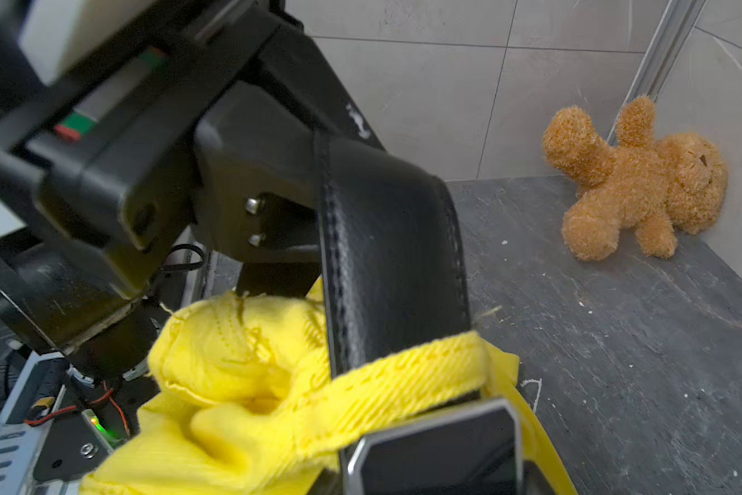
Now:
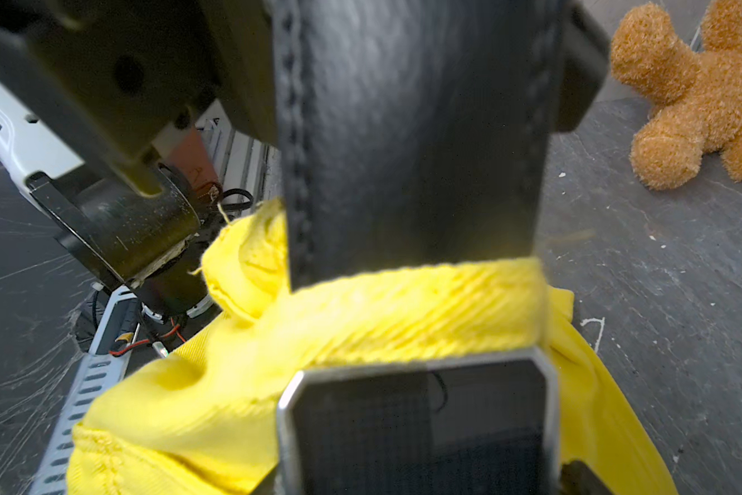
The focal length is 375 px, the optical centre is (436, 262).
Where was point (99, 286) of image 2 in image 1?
[18, 344]
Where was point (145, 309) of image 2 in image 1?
[72, 371]
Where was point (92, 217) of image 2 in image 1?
[28, 280]
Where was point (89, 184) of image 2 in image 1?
[29, 246]
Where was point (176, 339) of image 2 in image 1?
[108, 405]
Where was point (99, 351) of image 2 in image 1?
[12, 420]
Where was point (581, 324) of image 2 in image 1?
[521, 385]
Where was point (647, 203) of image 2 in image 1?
[577, 272]
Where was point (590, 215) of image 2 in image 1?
[528, 281]
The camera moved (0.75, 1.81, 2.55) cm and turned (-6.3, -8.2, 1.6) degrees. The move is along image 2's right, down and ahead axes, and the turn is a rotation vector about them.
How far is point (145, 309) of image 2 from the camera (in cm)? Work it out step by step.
In image 1: (72, 371)
Lens distortion: small, but non-square pixels can throw off triangulation
Depth by eye ≈ 34.7 cm
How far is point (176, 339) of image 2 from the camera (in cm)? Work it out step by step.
In image 1: (108, 405)
Lens distortion: small, but non-square pixels can throw off triangulation
Depth by eye ≈ 33.8 cm
